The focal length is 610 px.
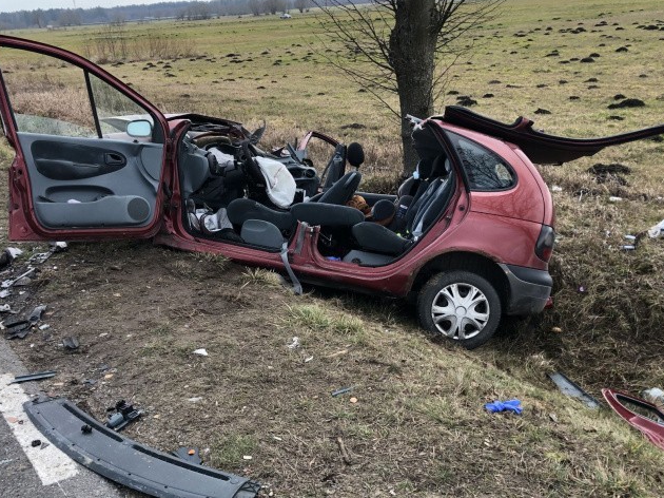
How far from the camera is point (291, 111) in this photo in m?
18.3

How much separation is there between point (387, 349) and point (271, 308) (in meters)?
1.01

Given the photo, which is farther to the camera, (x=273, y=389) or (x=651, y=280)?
(x=651, y=280)

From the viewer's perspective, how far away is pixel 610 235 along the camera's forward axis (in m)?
6.22

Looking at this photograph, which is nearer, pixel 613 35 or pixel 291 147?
pixel 291 147

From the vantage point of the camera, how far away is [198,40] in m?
64.6

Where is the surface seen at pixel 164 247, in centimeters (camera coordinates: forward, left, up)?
(555, 153, 1)

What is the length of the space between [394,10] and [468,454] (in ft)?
19.2

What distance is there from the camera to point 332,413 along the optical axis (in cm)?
319

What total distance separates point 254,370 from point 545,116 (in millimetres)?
13693

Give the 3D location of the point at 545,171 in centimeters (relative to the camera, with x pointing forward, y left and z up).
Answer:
(905, -313, 113)

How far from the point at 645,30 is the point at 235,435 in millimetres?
39270

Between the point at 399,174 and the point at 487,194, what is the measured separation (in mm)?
4031

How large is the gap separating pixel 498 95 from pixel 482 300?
16083 millimetres

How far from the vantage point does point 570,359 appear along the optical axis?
490 cm

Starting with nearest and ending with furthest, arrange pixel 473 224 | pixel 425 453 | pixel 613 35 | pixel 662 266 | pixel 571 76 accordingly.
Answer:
pixel 425 453 → pixel 473 224 → pixel 662 266 → pixel 571 76 → pixel 613 35

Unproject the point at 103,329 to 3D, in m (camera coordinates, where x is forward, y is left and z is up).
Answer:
(4.21, 1.59, -0.56)

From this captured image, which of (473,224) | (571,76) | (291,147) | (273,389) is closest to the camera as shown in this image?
(273,389)

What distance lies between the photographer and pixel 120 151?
5.21 metres

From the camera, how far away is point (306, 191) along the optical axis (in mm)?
5901

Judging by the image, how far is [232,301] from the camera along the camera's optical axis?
462cm

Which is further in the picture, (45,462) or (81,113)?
(81,113)

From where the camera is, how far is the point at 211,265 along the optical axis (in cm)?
518
